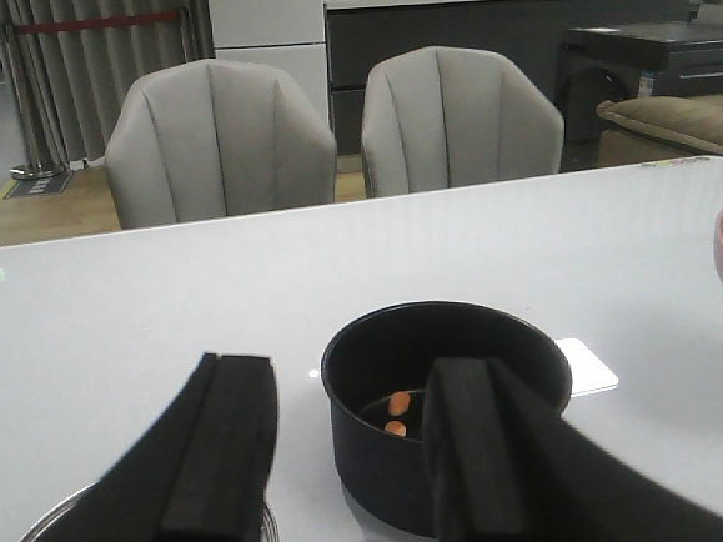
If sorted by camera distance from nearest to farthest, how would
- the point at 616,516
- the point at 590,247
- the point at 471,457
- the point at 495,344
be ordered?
the point at 616,516, the point at 471,457, the point at 495,344, the point at 590,247

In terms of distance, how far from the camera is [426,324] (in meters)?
0.499

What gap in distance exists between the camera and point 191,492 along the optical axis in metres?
0.076

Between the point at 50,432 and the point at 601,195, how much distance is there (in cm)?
80.5

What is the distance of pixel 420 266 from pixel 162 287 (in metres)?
0.312

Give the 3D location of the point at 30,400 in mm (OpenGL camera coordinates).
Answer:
(-296, -115, -550)

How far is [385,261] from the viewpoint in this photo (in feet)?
2.540

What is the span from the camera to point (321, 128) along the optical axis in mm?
1298

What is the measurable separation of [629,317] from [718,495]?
0.232 metres

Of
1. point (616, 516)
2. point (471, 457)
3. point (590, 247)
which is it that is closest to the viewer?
point (616, 516)

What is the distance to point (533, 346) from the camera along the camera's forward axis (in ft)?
1.485

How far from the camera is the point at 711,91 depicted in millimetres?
1924

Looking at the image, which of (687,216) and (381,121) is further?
(381,121)

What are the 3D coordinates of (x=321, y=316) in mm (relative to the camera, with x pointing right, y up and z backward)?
(-43, -49, -659)

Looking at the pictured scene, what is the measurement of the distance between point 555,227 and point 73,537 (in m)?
0.838

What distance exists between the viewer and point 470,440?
0.321ft

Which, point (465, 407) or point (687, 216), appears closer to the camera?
point (465, 407)

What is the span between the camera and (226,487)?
78mm

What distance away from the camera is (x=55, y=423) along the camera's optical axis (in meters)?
0.520

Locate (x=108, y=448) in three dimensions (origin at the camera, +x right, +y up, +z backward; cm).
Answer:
(-20.1, -14.1, -49.0)

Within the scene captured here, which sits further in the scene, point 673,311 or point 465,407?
point 673,311

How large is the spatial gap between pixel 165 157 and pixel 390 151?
0.481 m

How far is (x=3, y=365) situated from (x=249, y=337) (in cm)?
23.8
